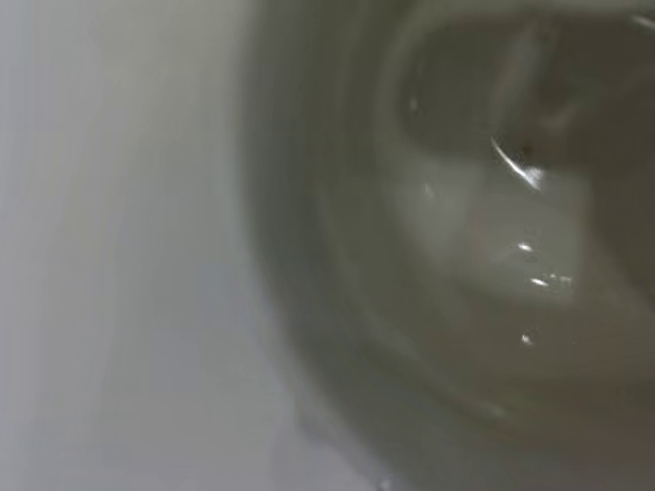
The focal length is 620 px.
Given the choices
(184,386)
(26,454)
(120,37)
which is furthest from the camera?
(26,454)

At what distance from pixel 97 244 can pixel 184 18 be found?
0.072m

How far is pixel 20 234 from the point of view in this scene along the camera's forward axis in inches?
7.84

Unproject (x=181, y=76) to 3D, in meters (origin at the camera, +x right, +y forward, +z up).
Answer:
(-0.041, 0.170, 0.048)

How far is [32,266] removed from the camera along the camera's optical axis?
20.1 centimetres

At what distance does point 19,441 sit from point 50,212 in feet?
0.286

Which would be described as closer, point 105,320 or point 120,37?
point 120,37

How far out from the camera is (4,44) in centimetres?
18.4

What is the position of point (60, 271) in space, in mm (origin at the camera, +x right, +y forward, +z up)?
(-86, 198, -6)

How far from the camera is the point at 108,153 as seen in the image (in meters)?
0.182

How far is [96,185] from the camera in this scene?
186 millimetres

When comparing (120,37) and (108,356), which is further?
(108,356)

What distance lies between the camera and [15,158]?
19.3 centimetres

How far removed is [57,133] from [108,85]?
2.3cm

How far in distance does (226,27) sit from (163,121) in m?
0.032

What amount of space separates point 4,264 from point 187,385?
0.073 m

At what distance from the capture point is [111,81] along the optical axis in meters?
0.177

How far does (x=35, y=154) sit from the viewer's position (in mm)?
190

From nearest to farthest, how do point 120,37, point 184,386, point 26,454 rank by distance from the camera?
point 120,37
point 184,386
point 26,454

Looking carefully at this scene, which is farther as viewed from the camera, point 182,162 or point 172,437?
point 172,437

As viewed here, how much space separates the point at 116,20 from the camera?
17.2cm

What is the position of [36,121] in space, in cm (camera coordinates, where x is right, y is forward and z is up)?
(-8.8, 18.7, 3.9)

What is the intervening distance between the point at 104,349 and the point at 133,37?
0.095m
